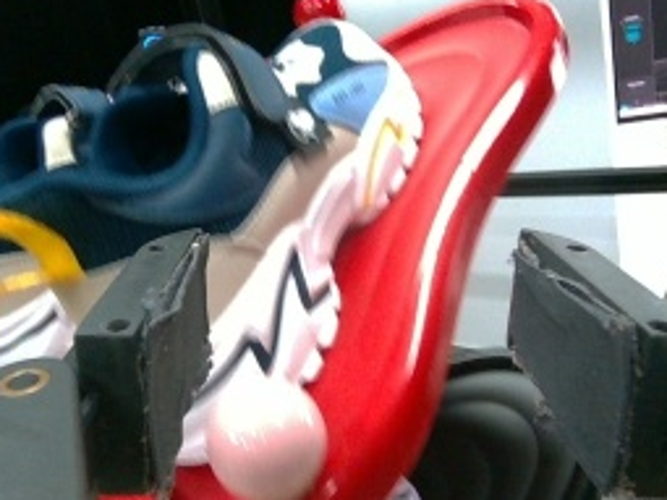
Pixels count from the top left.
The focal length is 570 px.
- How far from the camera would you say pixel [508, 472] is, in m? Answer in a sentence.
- The estimated depth of pixel [508, 472] from the camera is 0.336 metres.
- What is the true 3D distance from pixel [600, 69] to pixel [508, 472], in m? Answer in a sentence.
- The distance separating pixel [600, 69] and pixel [508, 472] is roughly 1.358 metres.
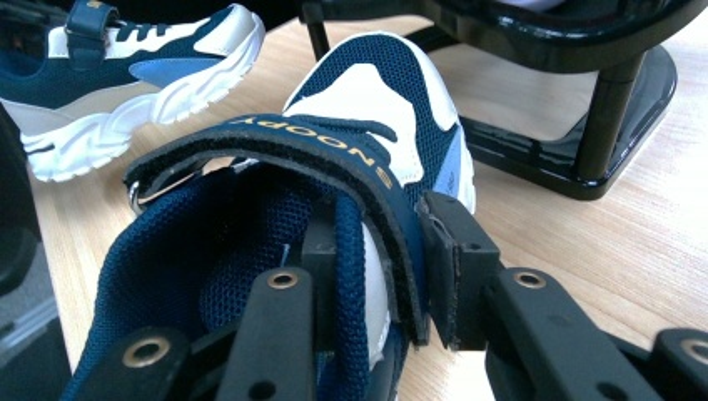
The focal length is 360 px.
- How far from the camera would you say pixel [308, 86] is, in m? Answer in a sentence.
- The estimated depth of pixel [308, 86] from the camera is 0.163 metres.
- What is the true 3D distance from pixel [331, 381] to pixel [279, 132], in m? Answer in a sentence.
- The distance separating pixel [331, 381] and pixel [279, 132] is roughly 0.056 metres.
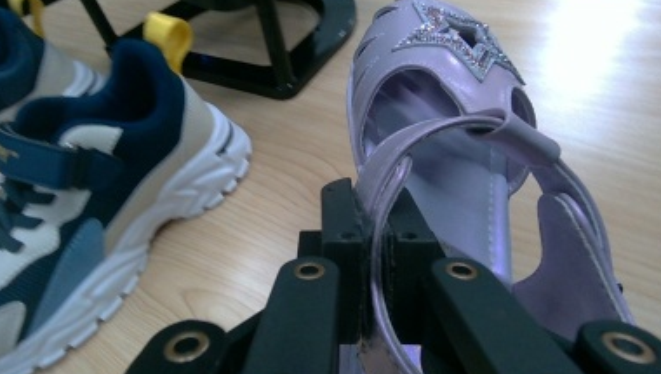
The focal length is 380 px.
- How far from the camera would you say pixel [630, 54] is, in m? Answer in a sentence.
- The estimated depth of pixel [630, 54] from the camera is 0.325 metres.
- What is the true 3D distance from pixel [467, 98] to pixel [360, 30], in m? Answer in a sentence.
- The distance separating pixel [467, 98] and pixel [360, 30] is roughly 0.347 metres.
